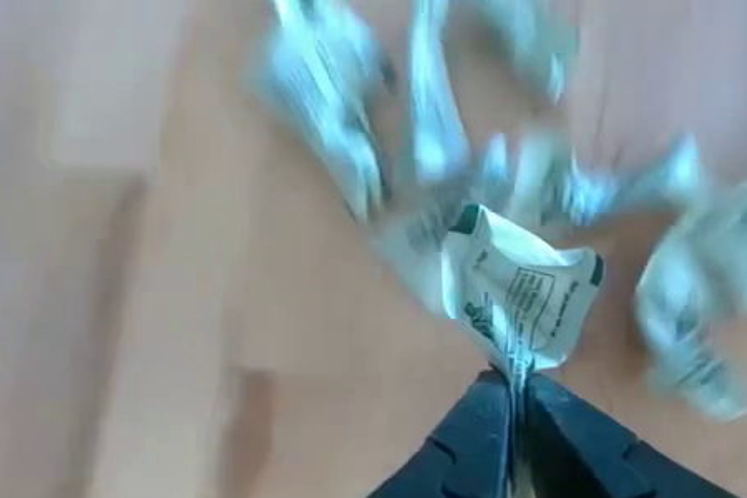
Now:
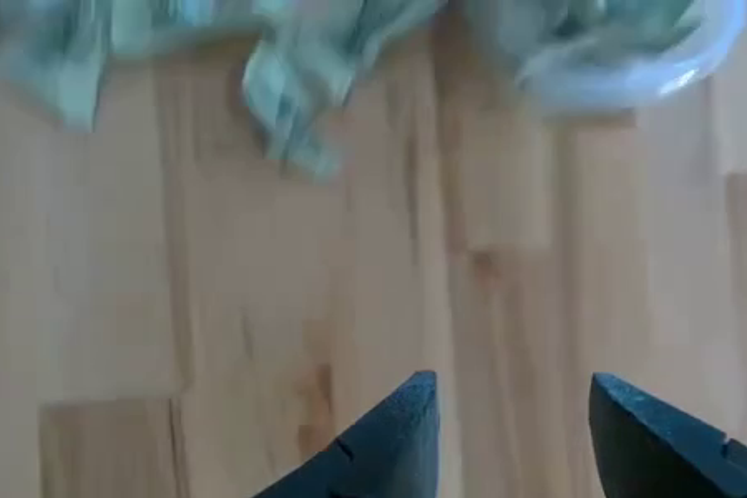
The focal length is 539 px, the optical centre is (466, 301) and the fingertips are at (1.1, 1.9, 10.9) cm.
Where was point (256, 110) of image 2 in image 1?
[642, 330]
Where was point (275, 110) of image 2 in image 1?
[667, 331]
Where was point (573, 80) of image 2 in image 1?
out of view
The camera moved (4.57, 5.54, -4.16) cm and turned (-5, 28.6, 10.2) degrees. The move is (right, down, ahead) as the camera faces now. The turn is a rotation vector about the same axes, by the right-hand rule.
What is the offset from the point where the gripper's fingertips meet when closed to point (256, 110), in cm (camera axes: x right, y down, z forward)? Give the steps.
Match in image 1: (642, 330)
Lens distortion: small
Without the rotation = (642, 330) rotated by (5, -28.6, -10.2) degrees = (365, 275)
Shift in y = 275 − 110 = 165 px
Pixels from centre = 275 − 301 = -26 px
Depth = (focal length × move down − pixels from centre × move ahead) / shift = (539 × 5.54 − (-26) × (-4.16)) / 165 = (2986.06 − 108.16) / 165 = 2877.9 / 165 = 17.4 cm
Right of the camera = (x − centre x) × depth / focal length = (256 − 466) × 17.4 / 539 = -6.8 cm
Down from the camera = (y − centre y) × depth / focal length = (110 − 301) × 17.4 / 539 = -6.2 cm
Offset = (right, down, depth) − fingertips = (-6.8, -6.2, 17.4) − (1.1, 1.9, 10.9) = (-7.9, -8.1, 6.5) cm
Between the fingers? no
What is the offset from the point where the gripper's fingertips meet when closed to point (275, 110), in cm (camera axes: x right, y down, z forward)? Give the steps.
Match in image 1: (667, 331)
Lens distortion: small
Without the rotation = (667, 331) rotated by (5, -28.6, -10.2) degrees = (388, 272)
Shift in y = 272 − 110 = 162 px
Pixels from centre = 272 − 301 = -29 px
Depth = (focal length × move down − pixels from centre × move ahead) / shift = (539 × 5.54 − (-29) × (-4.16)) / 162 = (2986.06 − 120.64) / 162 = 2865.42 / 162 = 17.7 cm
Right of the camera = (x − centre x) × depth / focal length = (275 − 466) × 17.7 / 539 = -6.3 cm
Down from the camera = (y − centre y) × depth / focal length = (110 − 301) × 17.7 / 539 = -6.3 cm
Offset = (right, down, depth) − fingertips = (-6.3, -6.3, 17.7) − (1.1, 1.9, 10.9) = (-7.4, -8.2, 6.8) cm
Between the fingers? no
